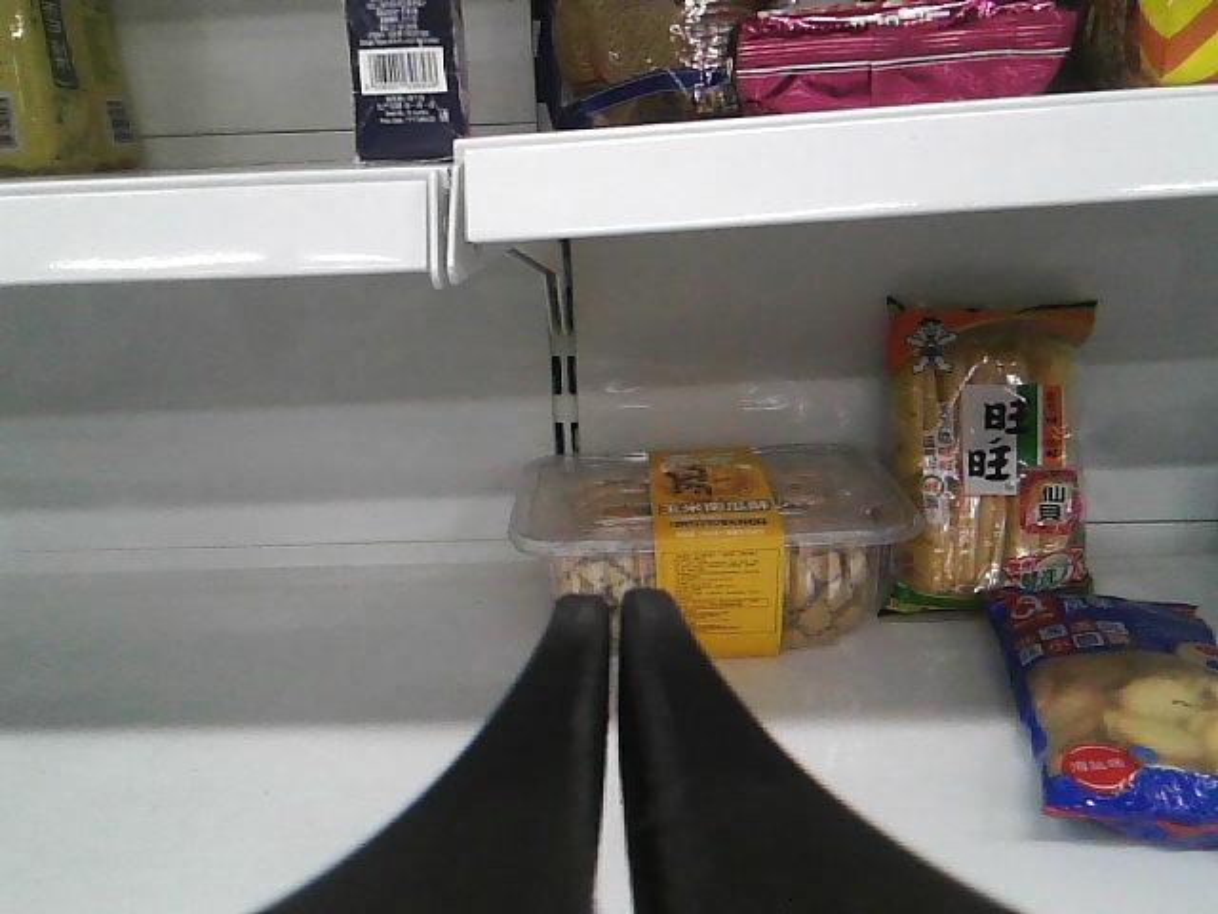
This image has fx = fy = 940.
The real width of the yellow label near [720, 556] is roughly 7.1 centimetres.
A string stretched from the yellow label near [720, 556] to the barcode-labelled biscuit tub near [581, 515] would measure 9.3 centimetres.
